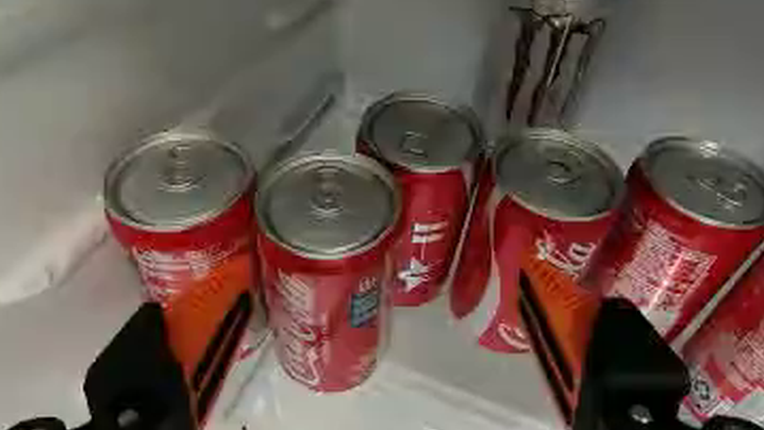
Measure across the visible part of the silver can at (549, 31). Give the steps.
Actual size ≈ 5.3 cm
Endpoints: (499, 20), (596, 43)
Apparent size = √((596 − 499)² + (43 − 20)²) = 100 px
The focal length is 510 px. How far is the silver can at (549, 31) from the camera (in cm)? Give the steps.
Distance from the camera = focal length × actual size / apparent size = 510 × 5.3 / 100 = 27.0 cm
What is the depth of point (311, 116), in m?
0.369
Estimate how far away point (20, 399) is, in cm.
19.3
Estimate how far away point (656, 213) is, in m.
0.207
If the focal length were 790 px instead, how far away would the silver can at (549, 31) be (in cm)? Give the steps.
Distance from the camera = focal length × actual size / apparent size = 790 × 5.3 / 100 = 41.9 cm
